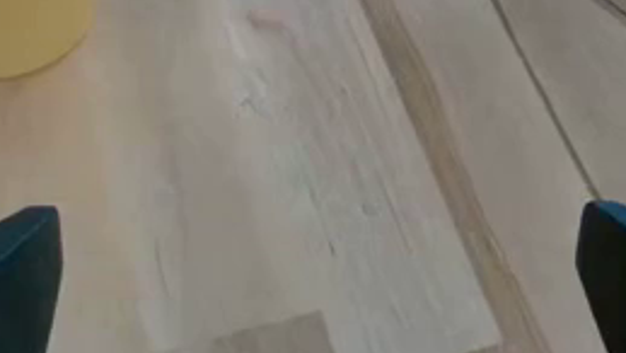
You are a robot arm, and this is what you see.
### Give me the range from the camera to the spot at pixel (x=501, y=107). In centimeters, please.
Roughly 24.0 centimeters from the viewpoint.

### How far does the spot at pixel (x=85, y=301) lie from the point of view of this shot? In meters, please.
It's about 0.192 meters away.

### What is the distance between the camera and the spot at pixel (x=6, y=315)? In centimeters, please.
Somewhere near 8.6 centimeters.

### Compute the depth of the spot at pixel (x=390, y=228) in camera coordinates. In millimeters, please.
Maybe 216 millimeters.

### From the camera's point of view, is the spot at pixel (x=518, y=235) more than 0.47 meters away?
no

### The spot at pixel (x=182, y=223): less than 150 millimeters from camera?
no

